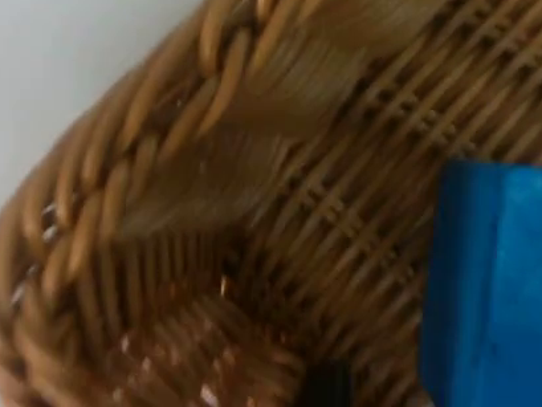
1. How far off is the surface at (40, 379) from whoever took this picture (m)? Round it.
Maybe 0.13 meters.
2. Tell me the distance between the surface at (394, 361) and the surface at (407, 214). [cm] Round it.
3 centimeters or so.
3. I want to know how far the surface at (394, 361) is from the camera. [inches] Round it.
It's about 7 inches away.
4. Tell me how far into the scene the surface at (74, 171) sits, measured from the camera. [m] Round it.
Looks like 0.13 meters.
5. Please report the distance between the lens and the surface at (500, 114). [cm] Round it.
17 centimeters.
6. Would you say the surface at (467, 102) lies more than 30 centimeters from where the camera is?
Nope.
